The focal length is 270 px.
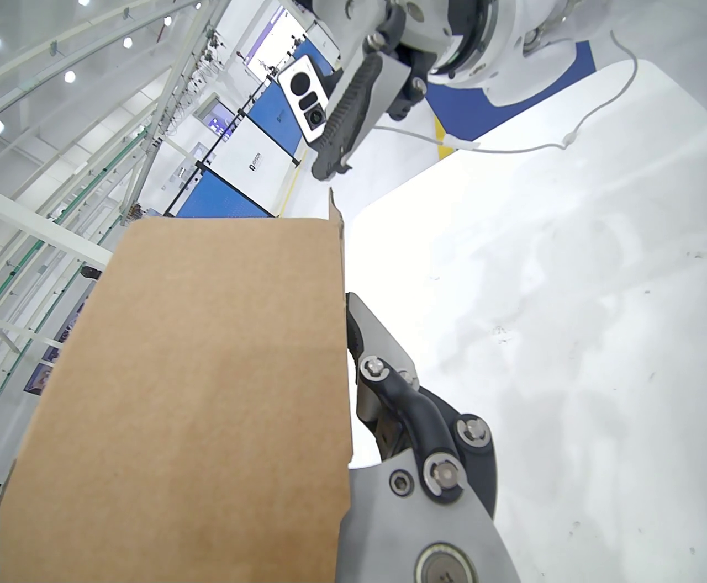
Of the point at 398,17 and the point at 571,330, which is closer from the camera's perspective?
the point at 398,17

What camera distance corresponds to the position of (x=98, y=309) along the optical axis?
0.07 metres

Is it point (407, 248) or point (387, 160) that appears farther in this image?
point (387, 160)

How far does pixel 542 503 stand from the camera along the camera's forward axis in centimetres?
21.8

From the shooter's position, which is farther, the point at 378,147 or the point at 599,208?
the point at 378,147

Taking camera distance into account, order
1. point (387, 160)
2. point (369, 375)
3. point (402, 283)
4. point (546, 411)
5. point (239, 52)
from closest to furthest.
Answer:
point (369, 375), point (546, 411), point (402, 283), point (387, 160), point (239, 52)

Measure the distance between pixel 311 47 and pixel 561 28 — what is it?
22.710 ft

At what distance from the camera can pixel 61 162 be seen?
3987 mm

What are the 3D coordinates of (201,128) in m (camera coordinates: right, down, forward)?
(-3.023, -3.601, 5.394)

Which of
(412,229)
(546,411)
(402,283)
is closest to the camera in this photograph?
(546,411)

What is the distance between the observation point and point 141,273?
79 mm

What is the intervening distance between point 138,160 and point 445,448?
7275 millimetres

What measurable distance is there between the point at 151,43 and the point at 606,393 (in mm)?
7658

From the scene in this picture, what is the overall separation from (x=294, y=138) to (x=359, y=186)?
111.38 inches

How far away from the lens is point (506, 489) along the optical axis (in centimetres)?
24.1

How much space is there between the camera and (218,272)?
81mm

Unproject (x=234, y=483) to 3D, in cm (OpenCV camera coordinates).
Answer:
(-2.1, 3.6, 4.9)

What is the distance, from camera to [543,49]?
0.17 meters

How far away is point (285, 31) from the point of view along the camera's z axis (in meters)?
5.15

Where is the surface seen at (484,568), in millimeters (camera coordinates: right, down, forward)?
(26, 49, 44)

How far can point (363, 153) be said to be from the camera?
2692 mm

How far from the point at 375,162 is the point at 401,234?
218.8 cm

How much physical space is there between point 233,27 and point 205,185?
4.80m
